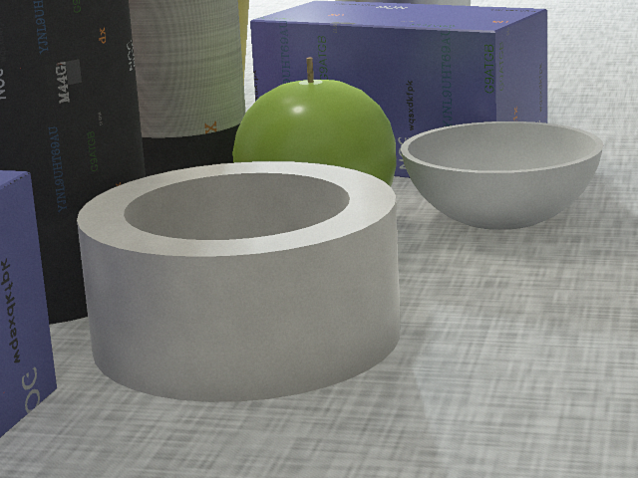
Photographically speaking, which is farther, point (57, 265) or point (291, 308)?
point (57, 265)

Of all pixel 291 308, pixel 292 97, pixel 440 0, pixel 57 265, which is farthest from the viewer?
pixel 440 0

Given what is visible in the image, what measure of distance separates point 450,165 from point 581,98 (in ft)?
0.690

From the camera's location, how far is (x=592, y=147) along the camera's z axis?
579 millimetres

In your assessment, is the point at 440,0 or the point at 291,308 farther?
the point at 440,0

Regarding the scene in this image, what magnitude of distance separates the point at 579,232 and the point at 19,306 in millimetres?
248

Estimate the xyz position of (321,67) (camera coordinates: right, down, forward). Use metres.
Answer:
(0.001, -0.083, 0.657)

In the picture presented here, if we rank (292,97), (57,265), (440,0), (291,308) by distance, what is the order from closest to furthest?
(291,308) → (57,265) → (292,97) → (440,0)

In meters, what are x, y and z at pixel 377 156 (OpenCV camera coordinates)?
(0.024, -0.033, 0.553)

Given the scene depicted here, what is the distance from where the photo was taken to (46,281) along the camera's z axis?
1.600 ft

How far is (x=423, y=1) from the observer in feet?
2.432

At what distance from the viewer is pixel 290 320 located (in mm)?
419

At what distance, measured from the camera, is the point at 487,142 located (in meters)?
0.616

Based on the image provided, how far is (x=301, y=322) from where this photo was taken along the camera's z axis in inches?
16.55

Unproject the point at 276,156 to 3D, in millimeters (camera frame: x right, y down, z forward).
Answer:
(-17, -33, 546)

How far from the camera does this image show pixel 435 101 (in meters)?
0.631

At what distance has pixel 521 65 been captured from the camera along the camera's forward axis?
0.636 meters

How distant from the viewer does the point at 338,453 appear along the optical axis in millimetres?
388

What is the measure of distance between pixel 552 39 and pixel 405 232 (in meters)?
0.438

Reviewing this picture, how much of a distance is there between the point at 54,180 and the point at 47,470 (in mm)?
126

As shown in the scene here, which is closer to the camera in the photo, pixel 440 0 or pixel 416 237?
pixel 416 237

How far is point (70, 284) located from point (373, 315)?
0.391 ft

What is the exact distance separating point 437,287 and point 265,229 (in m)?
0.068
